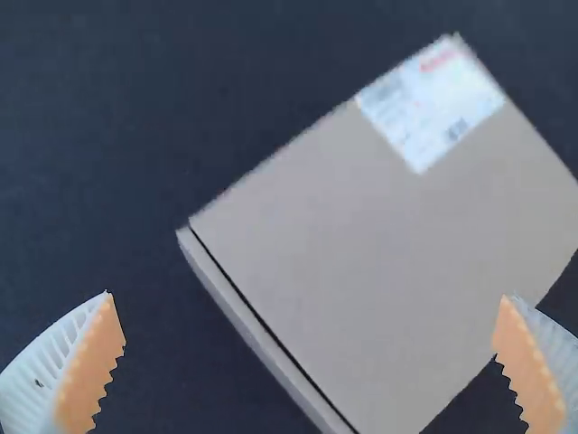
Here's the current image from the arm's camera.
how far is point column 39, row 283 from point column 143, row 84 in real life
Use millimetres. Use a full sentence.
The direct distance between point column 143, row 84 and point column 39, row 283 works out to 149 millimetres.
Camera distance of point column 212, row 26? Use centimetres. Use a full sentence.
In this image, the depth of point column 212, row 26 is roughly 32.5 centimetres.
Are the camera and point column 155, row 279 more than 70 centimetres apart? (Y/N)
N.
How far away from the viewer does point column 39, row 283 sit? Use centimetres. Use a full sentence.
The distance between the lens and point column 39, row 283 is 27.0 centimetres.
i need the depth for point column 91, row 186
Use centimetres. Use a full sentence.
The z-distance from the camera to point column 91, row 186 is 28.9 centimetres.
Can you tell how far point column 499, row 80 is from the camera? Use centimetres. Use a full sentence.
Seen from the camera, point column 499, row 80 lies at a depth of 36.0 centimetres.
